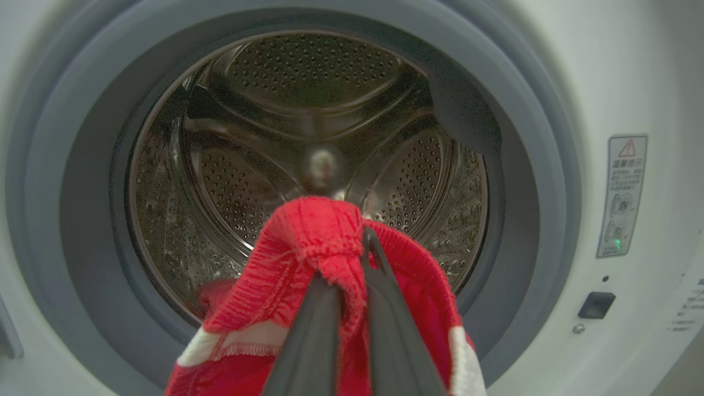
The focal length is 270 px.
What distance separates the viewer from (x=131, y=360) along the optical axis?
0.588ft

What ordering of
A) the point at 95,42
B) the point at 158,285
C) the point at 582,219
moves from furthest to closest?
the point at 158,285
the point at 582,219
the point at 95,42

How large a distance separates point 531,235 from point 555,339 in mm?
84

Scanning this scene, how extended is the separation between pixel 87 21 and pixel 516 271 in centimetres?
26.3

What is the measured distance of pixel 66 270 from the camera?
0.476 ft

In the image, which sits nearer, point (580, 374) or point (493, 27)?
point (493, 27)

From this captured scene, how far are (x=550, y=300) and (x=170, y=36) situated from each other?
0.822 feet

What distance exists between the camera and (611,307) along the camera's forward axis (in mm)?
174

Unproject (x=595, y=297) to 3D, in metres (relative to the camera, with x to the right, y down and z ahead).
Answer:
(0.165, 0.067, 0.171)

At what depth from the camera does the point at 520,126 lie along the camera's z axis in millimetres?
132

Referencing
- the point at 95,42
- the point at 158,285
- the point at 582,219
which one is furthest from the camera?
the point at 158,285

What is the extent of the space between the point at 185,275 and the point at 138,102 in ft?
0.532

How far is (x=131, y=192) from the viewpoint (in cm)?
20.0

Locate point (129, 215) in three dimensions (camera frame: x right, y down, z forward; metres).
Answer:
(-0.168, 0.015, 0.203)

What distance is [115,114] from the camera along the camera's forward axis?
0.146m

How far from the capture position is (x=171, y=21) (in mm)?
106

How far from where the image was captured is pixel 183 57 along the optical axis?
14.5 centimetres

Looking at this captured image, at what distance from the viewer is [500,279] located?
0.651ft

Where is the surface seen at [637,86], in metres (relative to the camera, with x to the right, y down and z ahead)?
(0.139, -0.053, 0.119)

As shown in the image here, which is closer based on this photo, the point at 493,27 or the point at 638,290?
the point at 493,27

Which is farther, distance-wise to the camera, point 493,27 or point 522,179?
point 522,179

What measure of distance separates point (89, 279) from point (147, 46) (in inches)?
5.75

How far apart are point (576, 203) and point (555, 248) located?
31 millimetres
